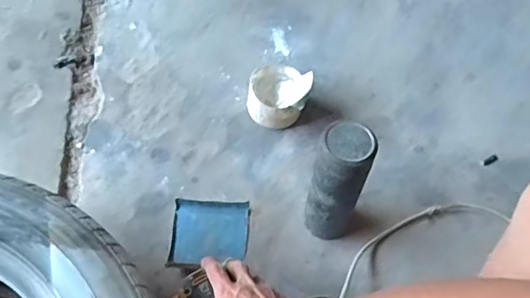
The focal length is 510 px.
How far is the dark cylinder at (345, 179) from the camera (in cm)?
69.4
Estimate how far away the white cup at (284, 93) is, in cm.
86.7
